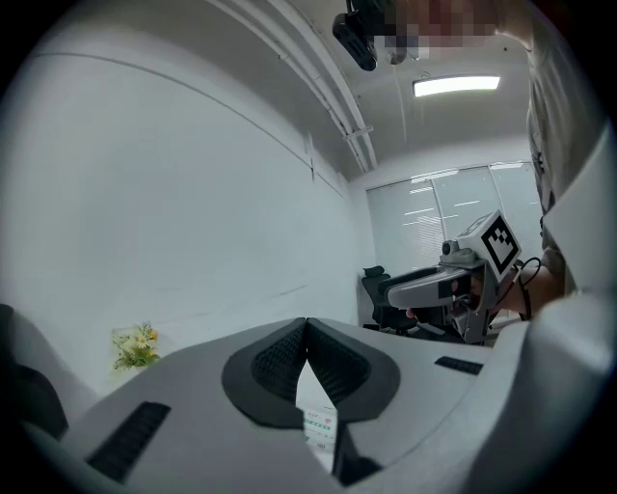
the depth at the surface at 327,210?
The camera is 143.8 cm from the surface at 327,210.
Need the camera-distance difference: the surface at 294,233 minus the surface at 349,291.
Around -71.0 cm, I think.
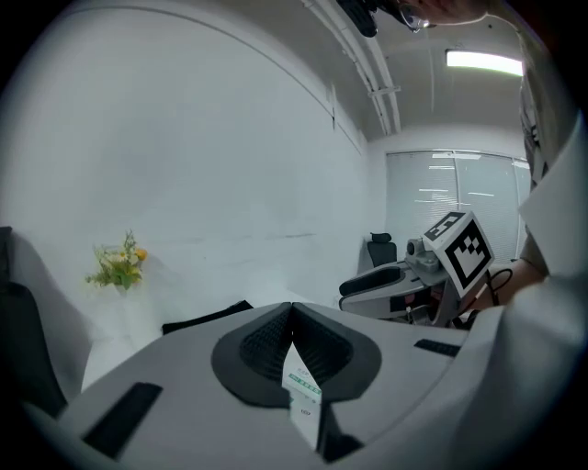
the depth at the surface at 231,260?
The camera is 50.9 cm from the surface at 231,260.
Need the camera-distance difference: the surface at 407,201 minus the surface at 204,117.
Around 125.0 cm, I think.
